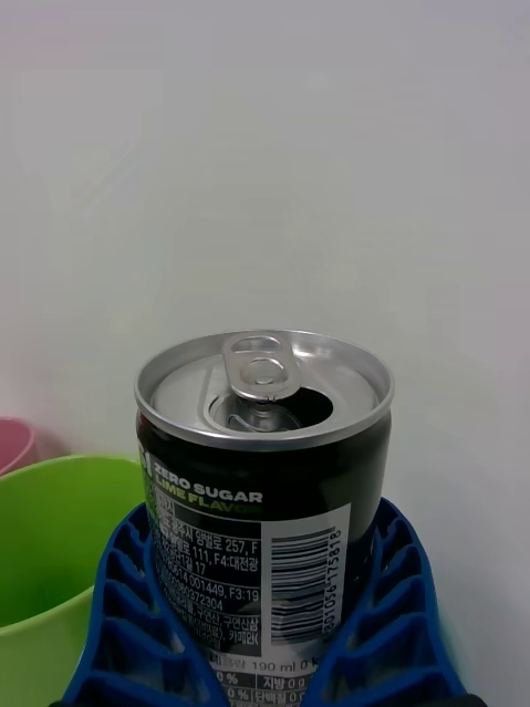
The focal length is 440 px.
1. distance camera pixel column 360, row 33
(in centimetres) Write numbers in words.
nineteen centimetres
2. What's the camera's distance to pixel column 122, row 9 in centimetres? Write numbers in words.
twenty-five centimetres
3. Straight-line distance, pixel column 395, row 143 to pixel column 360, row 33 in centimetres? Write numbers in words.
five centimetres
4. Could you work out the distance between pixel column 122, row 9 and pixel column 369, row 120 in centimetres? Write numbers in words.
seventeen centimetres
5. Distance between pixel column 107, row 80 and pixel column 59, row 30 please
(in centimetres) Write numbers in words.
five centimetres
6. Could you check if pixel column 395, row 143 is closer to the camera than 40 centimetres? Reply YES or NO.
YES
